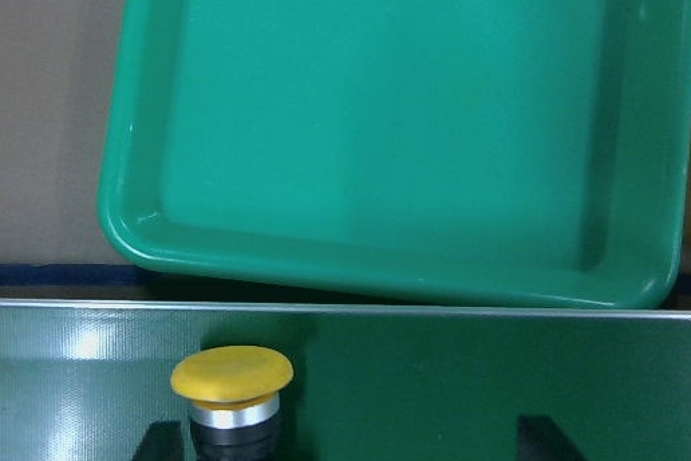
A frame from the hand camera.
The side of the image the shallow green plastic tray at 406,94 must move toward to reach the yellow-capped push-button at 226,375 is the left.
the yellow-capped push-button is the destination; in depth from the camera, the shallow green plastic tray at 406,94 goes closer
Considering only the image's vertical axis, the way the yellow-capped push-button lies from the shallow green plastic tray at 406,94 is down.
